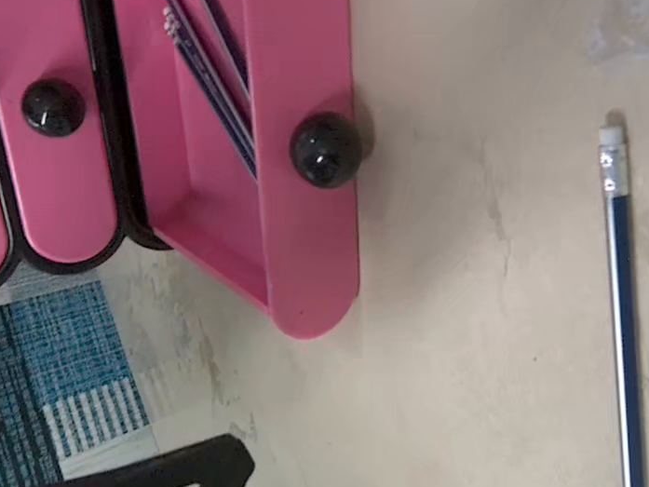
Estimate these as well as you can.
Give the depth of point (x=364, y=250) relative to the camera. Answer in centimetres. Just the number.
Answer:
31.3
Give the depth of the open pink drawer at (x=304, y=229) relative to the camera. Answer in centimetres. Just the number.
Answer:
28.9
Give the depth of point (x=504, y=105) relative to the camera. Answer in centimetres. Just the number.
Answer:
21.3
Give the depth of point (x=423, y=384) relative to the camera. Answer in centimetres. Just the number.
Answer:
29.6
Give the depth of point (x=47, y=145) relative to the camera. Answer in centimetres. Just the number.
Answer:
38.7
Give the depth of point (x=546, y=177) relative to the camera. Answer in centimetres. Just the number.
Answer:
20.4
